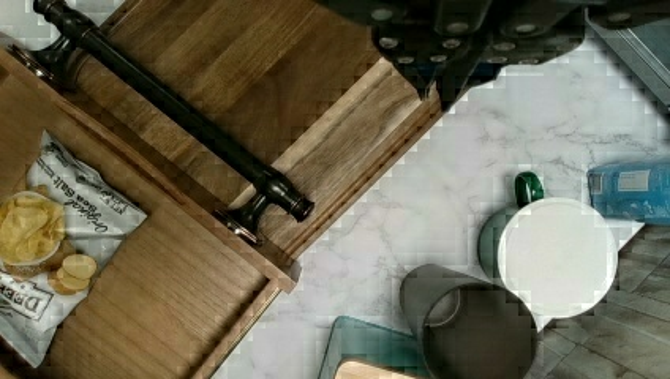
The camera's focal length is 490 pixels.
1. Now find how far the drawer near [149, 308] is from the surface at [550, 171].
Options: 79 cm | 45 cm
45 cm
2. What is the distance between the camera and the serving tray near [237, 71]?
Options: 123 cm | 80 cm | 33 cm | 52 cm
52 cm
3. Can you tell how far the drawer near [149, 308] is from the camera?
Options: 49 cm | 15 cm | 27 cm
49 cm
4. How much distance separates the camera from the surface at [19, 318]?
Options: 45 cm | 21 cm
45 cm
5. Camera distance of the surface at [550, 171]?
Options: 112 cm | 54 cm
54 cm
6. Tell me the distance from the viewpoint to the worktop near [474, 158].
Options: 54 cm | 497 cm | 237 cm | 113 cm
54 cm
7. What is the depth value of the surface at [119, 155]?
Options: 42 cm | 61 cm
42 cm
